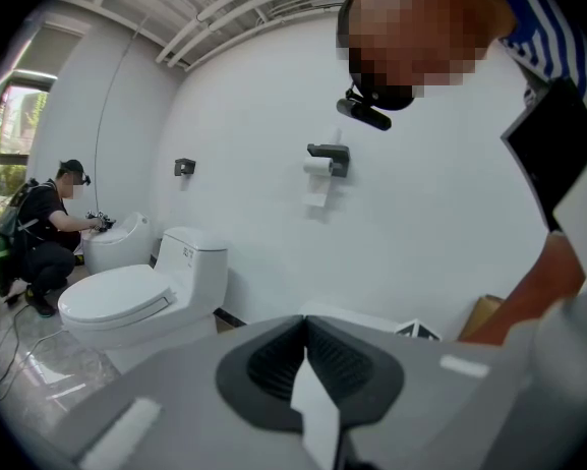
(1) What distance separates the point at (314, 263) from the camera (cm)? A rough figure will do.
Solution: 72 cm
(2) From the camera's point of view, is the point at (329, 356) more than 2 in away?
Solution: yes
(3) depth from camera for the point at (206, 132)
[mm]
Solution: 1035 mm
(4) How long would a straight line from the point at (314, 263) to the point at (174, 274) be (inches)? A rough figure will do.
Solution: 27 in
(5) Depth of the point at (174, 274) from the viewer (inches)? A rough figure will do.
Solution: 25 in
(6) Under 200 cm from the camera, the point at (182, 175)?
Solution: yes
